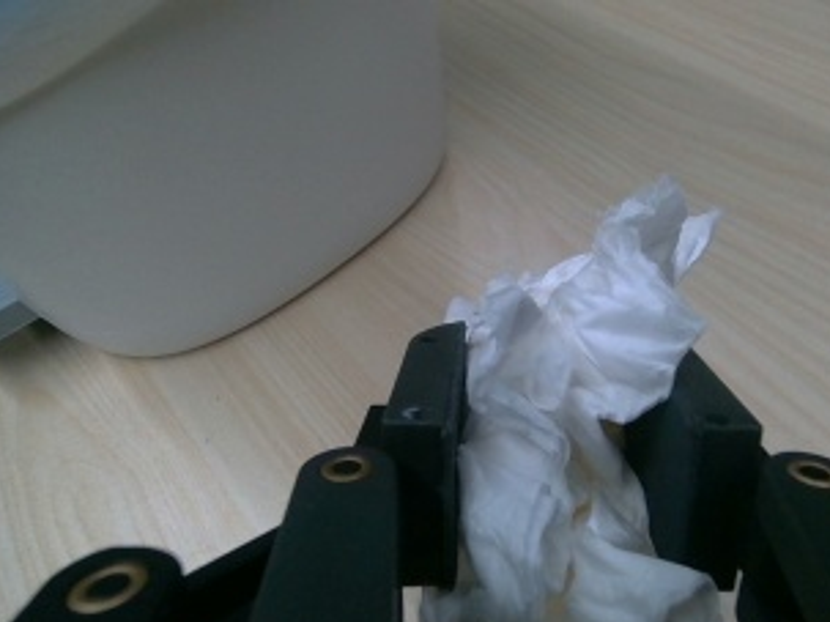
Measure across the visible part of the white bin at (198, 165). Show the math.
Real span ≈ 16.2 cm
Edges: (4, 276), (439, 33)
Span in the image = √((439 - 4)² + (276 - 33)²) = 498 px
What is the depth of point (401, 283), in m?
0.23
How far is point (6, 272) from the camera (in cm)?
17.4
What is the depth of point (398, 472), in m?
0.07
